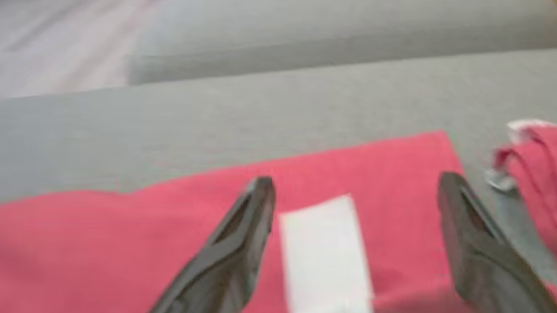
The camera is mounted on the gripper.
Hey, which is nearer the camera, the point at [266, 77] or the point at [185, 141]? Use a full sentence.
Between the point at [266, 77] and the point at [185, 141], the one closer to the camera is the point at [185, 141].
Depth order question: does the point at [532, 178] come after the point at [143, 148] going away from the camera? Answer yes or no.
No
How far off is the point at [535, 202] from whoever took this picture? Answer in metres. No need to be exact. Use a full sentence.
From where the picture was taken, the point at [535, 202] is about 0.14 metres away.
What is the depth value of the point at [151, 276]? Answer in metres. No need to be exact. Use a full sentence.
The distance between the lens and the point at [151, 276] is 0.16 metres.
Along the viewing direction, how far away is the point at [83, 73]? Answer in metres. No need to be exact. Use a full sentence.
The camera depth at the point at [83, 73] is 1.35 metres.
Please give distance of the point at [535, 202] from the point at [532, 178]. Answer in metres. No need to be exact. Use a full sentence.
The estimated distance from the point at [532, 178] to the point at [535, 202] is 0.01 metres.
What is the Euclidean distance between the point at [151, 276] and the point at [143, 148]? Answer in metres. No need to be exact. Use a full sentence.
The point at [151, 276] and the point at [143, 148] are 0.12 metres apart.
